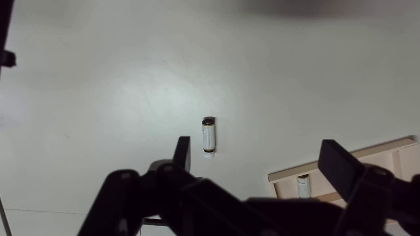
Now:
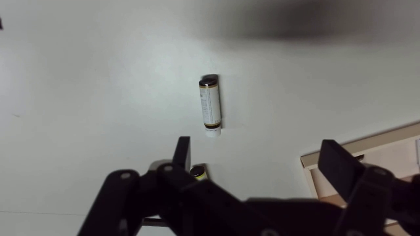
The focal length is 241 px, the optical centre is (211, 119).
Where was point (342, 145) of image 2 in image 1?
[295, 167]
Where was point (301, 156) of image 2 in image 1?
[269, 174]
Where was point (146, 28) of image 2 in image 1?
[170, 86]
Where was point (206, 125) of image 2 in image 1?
[204, 150]
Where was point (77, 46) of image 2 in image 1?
[122, 93]
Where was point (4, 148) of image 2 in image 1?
[52, 160]
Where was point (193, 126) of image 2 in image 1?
[195, 150]
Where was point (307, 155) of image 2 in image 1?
[274, 173]
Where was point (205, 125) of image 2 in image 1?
[204, 150]
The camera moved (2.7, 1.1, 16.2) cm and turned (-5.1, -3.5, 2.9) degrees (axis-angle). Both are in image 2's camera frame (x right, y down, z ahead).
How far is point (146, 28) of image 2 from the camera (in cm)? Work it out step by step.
In image 1: (170, 86)
Lens distortion: small
Corrected for the turn = (170, 86) rotated by (5.1, 3.5, -2.9) degrees = (182, 66)
Disparity in y = 66 − 28 = 38 px
Pixels from centre = 66 − 119 = -53 px
Depth = (focal length × move down − pixels from centre × move ahead) ÷ disparity = (241 × 1.1 − (-53) × 16.2) ÷ 38 = (265.1 − (-858.6)) ÷ 38 = 1123.7 ÷ 38 = 29.6 cm
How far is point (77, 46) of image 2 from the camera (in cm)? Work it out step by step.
In image 1: (122, 93)
Lens distortion: small
Corrected for the turn = (122, 93) rotated by (5.1, 3.5, -2.9) degrees = (136, 76)
Disparity in x = 136 − 77 = 59 px
Pixels from centre = 136 − 211 = -75 px
Depth = (focal length × move right − pixels from centre × move ahead) ÷ disparity = (241 × 2.7 − (-75) × 16.2) ÷ 59 = (650.7 − (-1215)) ÷ 59 = 1865.7 ÷ 59 = 31.6 cm
